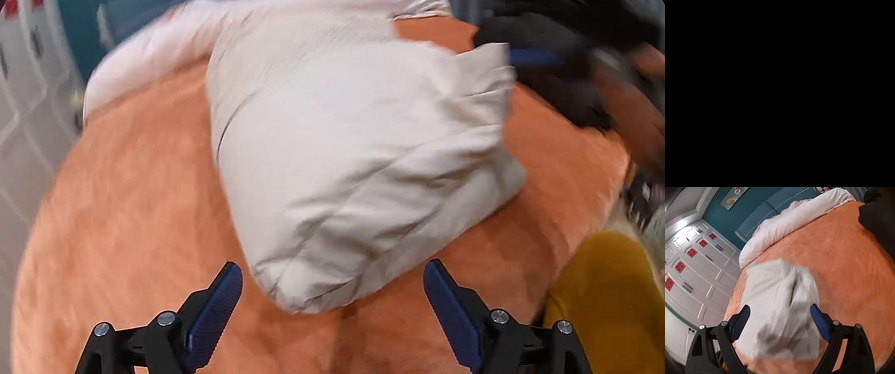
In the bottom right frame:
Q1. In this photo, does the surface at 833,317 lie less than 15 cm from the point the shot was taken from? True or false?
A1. False

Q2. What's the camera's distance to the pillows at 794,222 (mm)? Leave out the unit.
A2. 686

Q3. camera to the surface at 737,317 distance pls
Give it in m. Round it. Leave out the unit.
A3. 0.08

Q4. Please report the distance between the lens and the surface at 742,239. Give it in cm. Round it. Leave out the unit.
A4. 171

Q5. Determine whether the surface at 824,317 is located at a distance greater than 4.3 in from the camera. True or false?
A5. False

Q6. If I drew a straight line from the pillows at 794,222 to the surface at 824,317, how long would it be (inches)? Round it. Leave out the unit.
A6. 33

